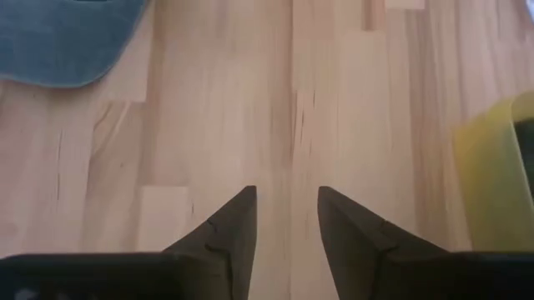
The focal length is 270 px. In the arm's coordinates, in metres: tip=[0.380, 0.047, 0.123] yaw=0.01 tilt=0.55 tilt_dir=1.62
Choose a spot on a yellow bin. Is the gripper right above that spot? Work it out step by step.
Yellow bin: at (494, 182)
Going straight down, the gripper lands at: (280, 201)
Offset right in the image ≈ 0.160 m
Offset up in the image ≈ 0.015 m
Image right, in the arm's axes = (cos(yaw), sin(yaw)) = (cos(0.01), sin(0.01)) = (1.000, 0.010)
Image up, in the arm's axes = (-sin(yaw), cos(yaw)) = (-0.010, 1.000)
Move = offset right × image right + offset up × image up = 0.160 × (1.000, 0.010) + 0.015 × (-0.010, 1.000) = (0.160, 0.017) m
Target = tip + move = (0.380, 0.047) + (0.160, 0.017) = (0.540, 0.064) m
Distance to move = √(0.160² + 0.017²) = 0.161 m
Lined up (within 0.02 m)? 0.161 ≥ 0.02, so no
